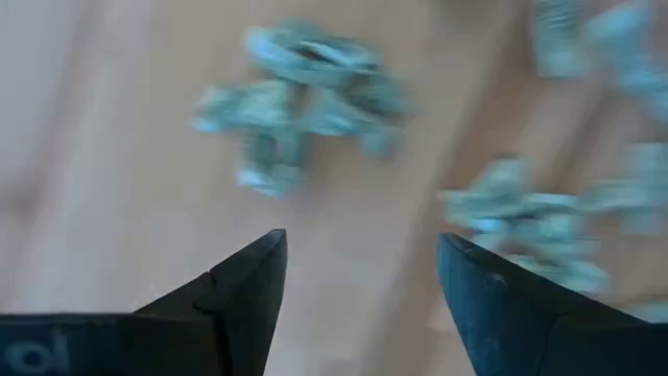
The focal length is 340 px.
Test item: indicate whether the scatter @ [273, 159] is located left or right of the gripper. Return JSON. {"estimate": "left"}
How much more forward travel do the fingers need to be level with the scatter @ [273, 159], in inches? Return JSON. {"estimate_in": 4}
